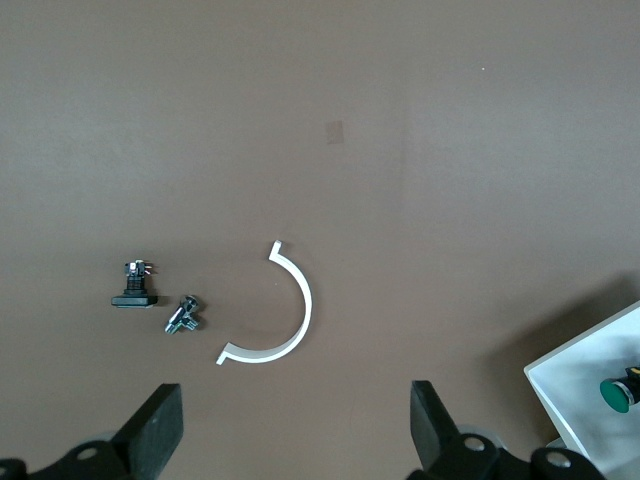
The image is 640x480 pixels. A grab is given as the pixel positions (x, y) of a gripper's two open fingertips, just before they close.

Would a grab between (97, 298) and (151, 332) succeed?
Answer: No

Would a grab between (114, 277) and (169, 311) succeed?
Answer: Yes

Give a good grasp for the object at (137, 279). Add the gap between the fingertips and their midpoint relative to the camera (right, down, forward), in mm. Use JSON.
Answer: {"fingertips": [[133, 254], [141, 309]], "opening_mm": 80, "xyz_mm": [-261, 53, 541]}

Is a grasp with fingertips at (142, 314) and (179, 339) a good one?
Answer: No

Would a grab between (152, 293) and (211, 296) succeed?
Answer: No

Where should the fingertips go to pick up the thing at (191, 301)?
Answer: [[171, 306], [204, 327]]

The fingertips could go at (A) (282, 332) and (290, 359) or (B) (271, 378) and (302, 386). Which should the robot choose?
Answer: A

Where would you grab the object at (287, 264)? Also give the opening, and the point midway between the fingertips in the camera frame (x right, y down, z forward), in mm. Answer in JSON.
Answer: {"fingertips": [[293, 322], [312, 332]], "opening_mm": 31, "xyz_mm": [-29, 119, 557]}

